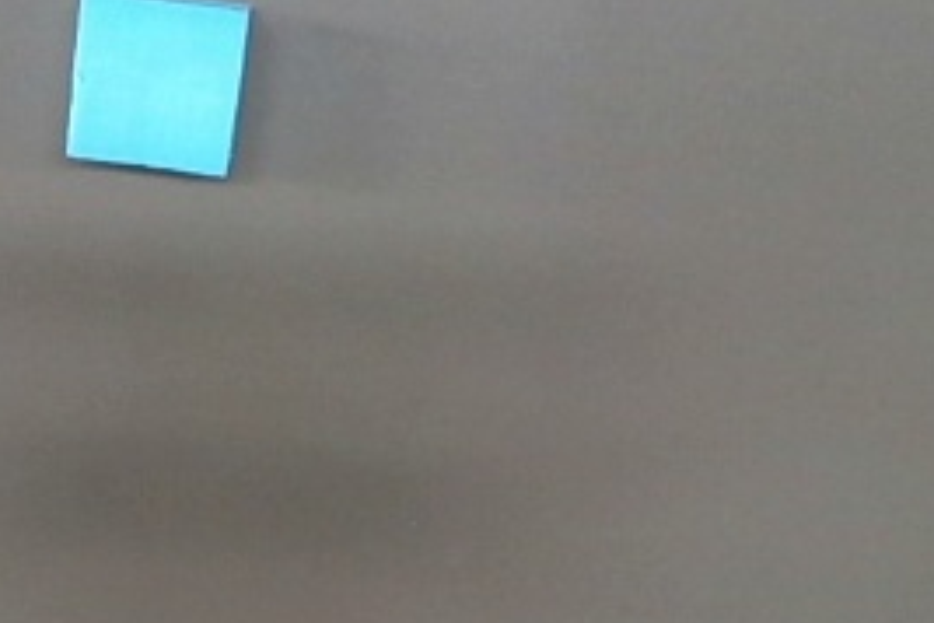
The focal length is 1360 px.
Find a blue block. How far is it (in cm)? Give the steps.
Location: (155, 54)
Opposite edges: (74, 70), (237, 92)
Apparent span = sqrt((237 - 74)^2 + (92 - 70)^2) = 164 px
True span ≈ 6.0 cm
Depth = focal length * true span / apparent span = 1360 * 6.0 / 164 = 49.8 cm
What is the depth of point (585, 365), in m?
0.564
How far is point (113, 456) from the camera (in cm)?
57.2
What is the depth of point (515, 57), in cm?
53.3
